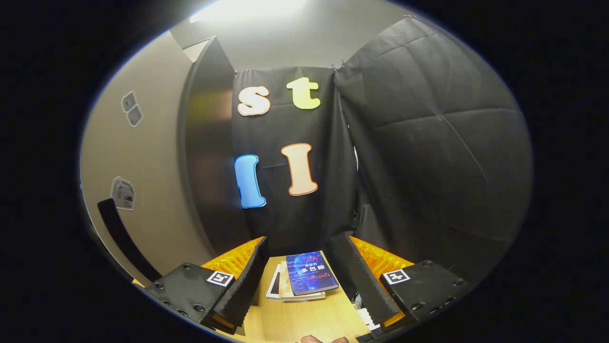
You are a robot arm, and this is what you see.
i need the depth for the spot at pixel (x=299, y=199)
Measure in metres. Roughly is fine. ~0.83 metres
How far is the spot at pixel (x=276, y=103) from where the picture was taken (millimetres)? ~781 millimetres
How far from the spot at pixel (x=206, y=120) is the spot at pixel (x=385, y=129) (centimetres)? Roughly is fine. ~64 centimetres
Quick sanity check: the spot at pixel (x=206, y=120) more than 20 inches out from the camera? No
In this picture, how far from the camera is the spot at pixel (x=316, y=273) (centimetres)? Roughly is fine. ~48 centimetres
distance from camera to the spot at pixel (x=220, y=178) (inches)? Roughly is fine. ~16 inches
